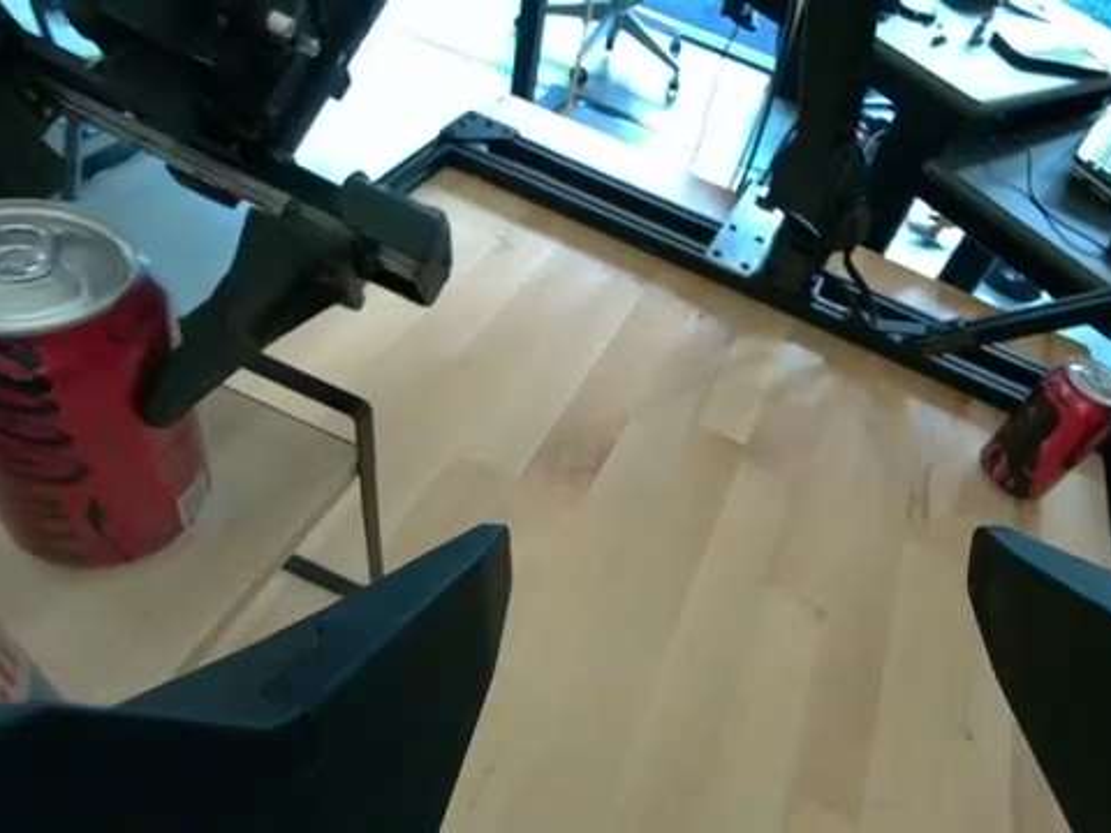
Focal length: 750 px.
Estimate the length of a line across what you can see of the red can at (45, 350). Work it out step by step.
Real size ≈ 12.8 cm
Edges: (10, 201), (97, 566)
Size in pixels = √((97 − 10)² + (566 − 201)²) = 375 px
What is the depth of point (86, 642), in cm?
25.9
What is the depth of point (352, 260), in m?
0.244
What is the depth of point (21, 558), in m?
0.271
